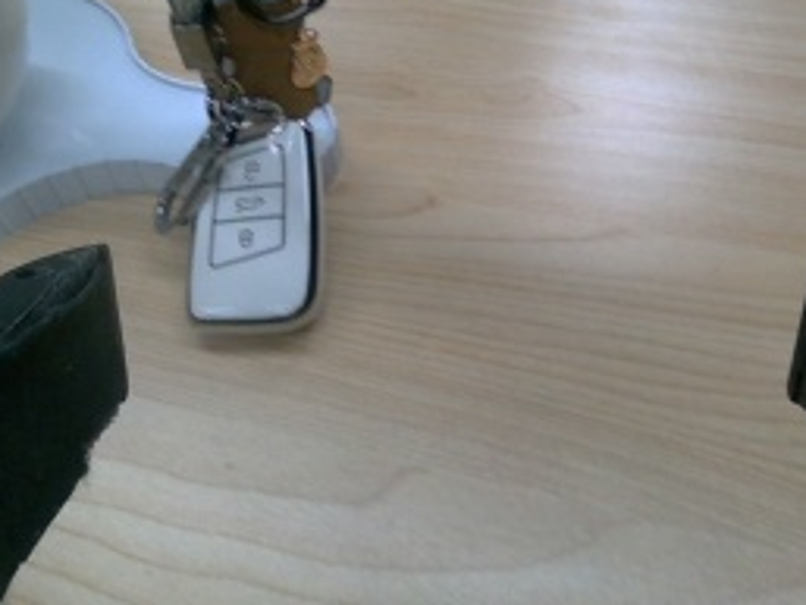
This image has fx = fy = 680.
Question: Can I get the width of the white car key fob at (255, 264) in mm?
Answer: Close to 38 mm.

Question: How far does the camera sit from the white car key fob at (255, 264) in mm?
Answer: 200 mm.

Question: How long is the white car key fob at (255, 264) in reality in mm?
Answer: That's around 58 mm.

